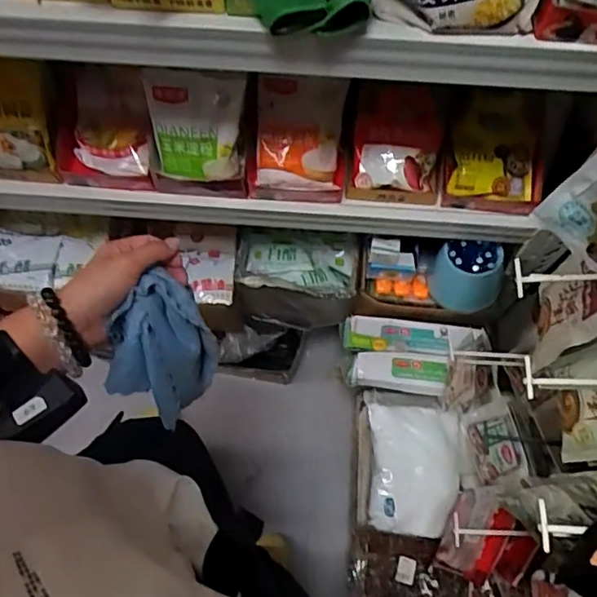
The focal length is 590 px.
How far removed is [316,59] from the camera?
629 millimetres

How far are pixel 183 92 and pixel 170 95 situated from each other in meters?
0.020

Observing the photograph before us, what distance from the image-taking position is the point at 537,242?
1.005 m

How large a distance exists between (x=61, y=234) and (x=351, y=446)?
2.577ft

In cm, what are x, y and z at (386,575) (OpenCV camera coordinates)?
(15.4, 48.6, 103.0)

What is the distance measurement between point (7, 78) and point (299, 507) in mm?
1013

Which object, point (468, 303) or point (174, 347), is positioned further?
point (468, 303)

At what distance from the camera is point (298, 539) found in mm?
1289

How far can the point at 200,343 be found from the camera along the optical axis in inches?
20.44

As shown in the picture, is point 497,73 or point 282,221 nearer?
point 497,73

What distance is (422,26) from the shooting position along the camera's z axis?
1.937 ft

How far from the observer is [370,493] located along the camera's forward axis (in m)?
1.085

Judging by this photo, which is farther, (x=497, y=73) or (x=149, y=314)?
(x=497, y=73)

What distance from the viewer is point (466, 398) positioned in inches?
37.89

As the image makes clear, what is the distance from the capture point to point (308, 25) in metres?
0.571

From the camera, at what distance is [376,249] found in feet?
3.538

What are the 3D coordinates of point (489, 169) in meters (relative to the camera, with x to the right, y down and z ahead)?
(0.304, -0.206, 0.934)

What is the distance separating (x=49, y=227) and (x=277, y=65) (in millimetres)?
754

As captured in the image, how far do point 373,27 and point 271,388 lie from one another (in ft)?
3.191

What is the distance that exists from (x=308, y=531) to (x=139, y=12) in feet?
3.532

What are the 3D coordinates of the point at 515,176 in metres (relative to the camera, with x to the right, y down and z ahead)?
(0.352, -0.198, 0.954)

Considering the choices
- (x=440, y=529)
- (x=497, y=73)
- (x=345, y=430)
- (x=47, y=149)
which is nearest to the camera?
(x=497, y=73)

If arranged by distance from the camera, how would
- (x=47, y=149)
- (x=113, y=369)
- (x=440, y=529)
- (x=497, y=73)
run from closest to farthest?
(x=113, y=369) < (x=497, y=73) < (x=47, y=149) < (x=440, y=529)
